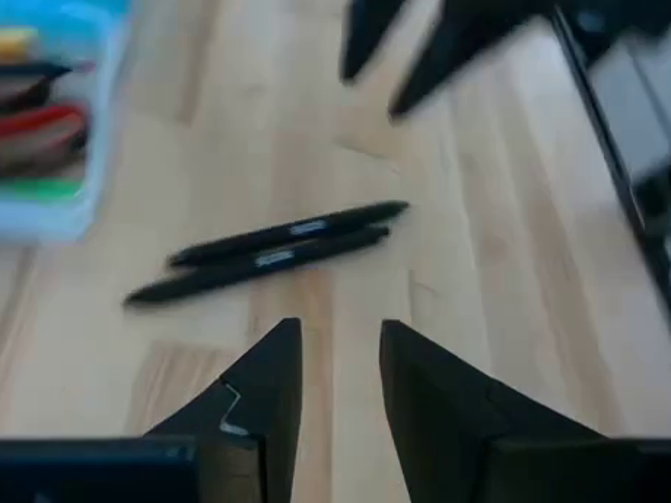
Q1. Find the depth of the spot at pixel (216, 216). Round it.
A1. 0.24 m

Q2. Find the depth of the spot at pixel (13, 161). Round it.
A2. 0.20 m

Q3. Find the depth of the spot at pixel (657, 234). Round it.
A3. 0.34 m

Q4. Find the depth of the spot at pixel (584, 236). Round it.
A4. 0.33 m

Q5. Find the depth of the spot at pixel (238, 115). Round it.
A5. 0.28 m

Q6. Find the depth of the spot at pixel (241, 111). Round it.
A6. 0.28 m

